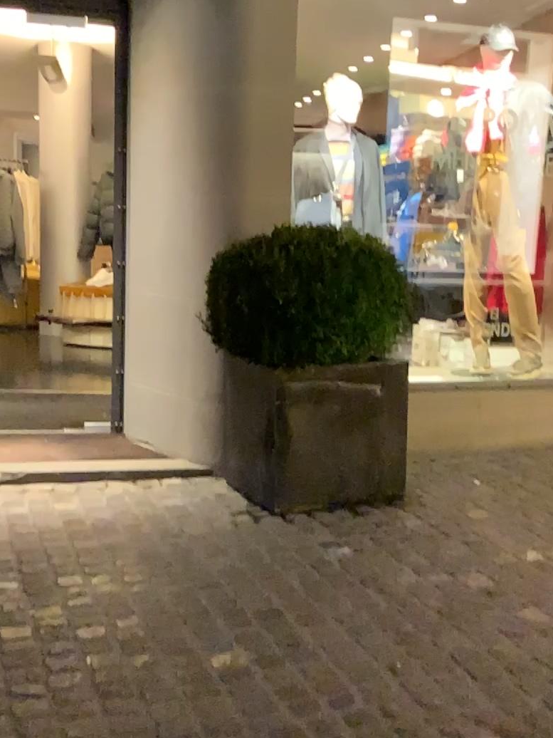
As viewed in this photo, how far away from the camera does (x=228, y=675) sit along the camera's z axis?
3.01 metres

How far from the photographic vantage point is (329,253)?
14.4 feet

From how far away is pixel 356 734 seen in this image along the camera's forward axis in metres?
2.68

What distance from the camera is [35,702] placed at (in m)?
2.83

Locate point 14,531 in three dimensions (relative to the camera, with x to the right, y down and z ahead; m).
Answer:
(-0.97, 0.60, 4.25)

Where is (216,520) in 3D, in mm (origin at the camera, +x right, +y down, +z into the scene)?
(-233, 599, 4477)

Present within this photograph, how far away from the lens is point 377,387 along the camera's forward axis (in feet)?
15.0

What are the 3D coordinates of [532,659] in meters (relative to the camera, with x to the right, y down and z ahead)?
(0.71, 0.81, 3.11)

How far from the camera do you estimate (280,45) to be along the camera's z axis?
4912 millimetres

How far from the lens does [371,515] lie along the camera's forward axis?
4497mm

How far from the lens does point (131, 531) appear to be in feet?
14.1

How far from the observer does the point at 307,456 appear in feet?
14.7
